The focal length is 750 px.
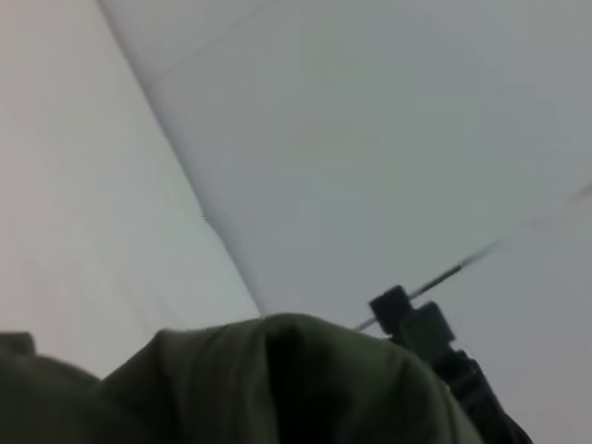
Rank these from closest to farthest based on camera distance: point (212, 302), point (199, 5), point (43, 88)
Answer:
1. point (43, 88)
2. point (212, 302)
3. point (199, 5)

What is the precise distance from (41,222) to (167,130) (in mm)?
451

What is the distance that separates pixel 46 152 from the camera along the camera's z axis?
1.527ft

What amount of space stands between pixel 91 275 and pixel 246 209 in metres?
0.381

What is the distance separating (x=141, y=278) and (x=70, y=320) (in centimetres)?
12.4

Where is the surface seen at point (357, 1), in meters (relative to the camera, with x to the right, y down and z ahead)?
(0.066, -0.240, 0.813)

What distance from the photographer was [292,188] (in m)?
0.787

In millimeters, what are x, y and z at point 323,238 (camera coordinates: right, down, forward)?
(28, 17, 766)

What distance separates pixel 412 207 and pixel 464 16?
21.0cm

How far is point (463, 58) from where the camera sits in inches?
30.22

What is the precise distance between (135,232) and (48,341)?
20.3 centimetres

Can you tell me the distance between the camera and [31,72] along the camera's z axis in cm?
52.6

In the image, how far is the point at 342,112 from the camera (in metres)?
0.790

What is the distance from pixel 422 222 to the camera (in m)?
0.743

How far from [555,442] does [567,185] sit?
9.21 inches

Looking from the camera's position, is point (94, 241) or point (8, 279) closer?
point (8, 279)

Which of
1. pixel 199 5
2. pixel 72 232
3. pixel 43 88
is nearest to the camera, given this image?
pixel 72 232

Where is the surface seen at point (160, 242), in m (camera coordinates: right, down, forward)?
(-0.104, 0.016, 0.578)

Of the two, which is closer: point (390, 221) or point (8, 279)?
point (8, 279)

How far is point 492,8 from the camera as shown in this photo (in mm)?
771

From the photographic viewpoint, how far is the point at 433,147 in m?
0.756

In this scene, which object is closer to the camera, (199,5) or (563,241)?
(563,241)

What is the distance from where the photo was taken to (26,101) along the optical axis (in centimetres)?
48.5
